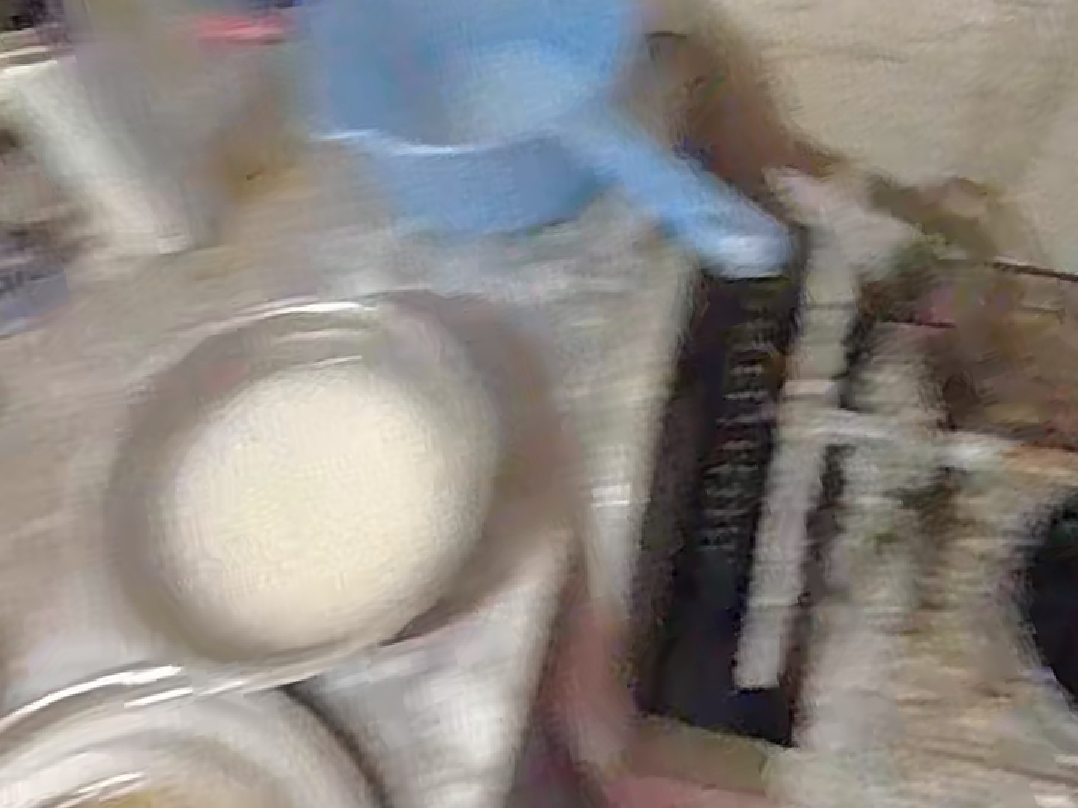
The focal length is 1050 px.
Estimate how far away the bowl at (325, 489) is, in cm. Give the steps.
Endpoints: (104, 489), (495, 489)
True size ≈ 19.7 cm
Apparent size = 495 − 104 = 391 px
Distance = focal length × true size / apparent size = 1050 × 19.7 / 391 = 52.9 cm
